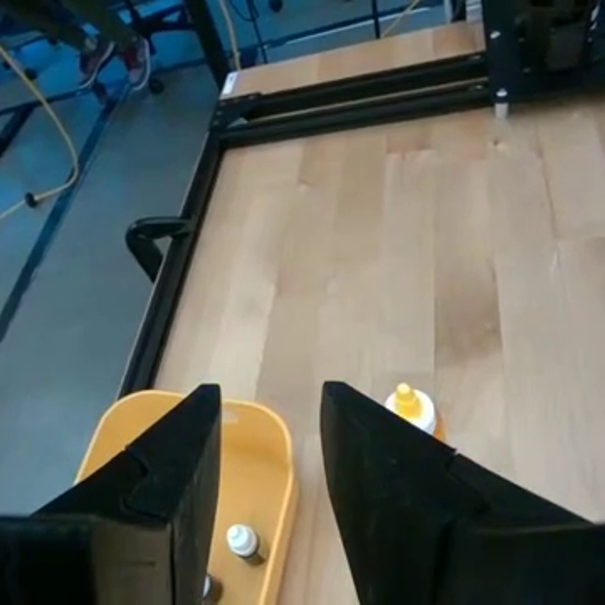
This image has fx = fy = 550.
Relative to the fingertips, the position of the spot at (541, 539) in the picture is lower.
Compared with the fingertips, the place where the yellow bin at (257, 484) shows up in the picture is lower.
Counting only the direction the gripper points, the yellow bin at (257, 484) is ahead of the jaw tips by 0.237 m.
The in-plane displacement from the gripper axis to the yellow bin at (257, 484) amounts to 0.014 m to the right and 0.205 m down.
